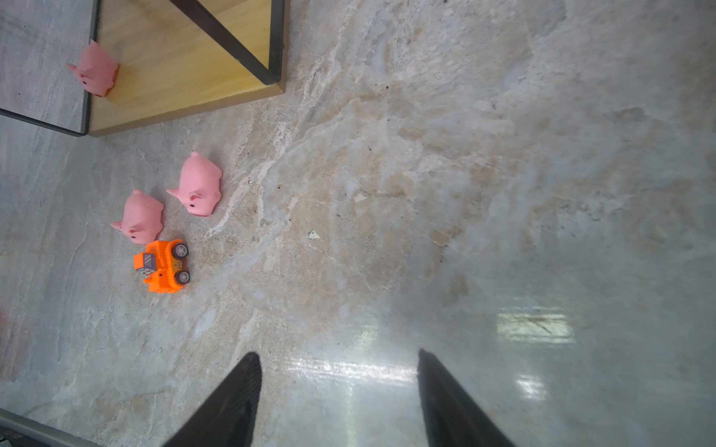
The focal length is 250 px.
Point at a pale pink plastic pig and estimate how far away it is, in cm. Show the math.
Location: (95, 70)
Edge pixels: (82, 83), (109, 56)
Span in pixels = √((109 − 82)² + (83 − 56)²) = 38 px
Physical span ≈ 4.0 cm
Depth = focal length × physical span ÷ span in pixels = 250 × 4.0 ÷ 38 = 26.3 cm
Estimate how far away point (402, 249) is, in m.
0.159
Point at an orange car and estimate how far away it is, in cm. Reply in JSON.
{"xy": [160, 264], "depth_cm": 21.3}
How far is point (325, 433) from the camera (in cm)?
16.9
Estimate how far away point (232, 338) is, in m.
0.206
